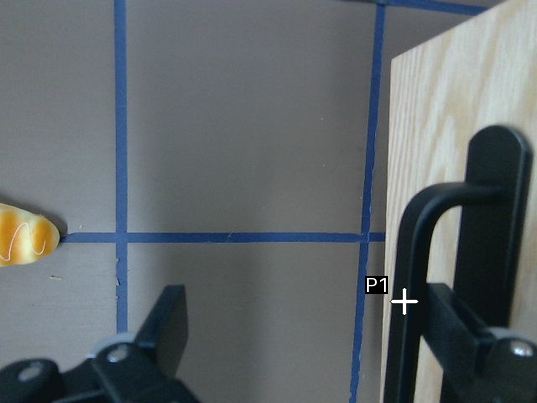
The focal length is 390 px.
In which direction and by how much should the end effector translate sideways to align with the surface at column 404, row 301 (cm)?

Right by 3.5 centimeters

